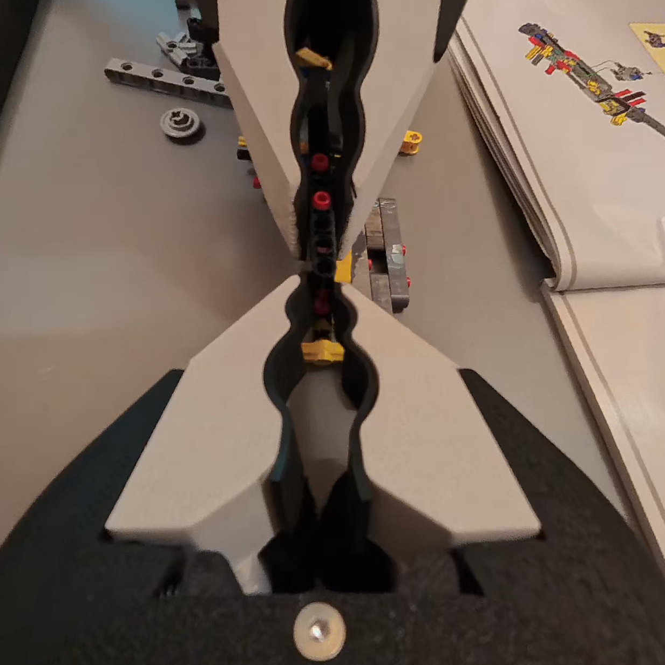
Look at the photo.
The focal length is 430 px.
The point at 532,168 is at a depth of 204 millimeters.
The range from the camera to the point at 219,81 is 226 millimeters.
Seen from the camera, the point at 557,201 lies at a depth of 197 millimeters.
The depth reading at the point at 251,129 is 128 millimeters.
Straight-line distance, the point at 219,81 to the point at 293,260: 115 millimeters.
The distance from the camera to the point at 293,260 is 188 millimeters.
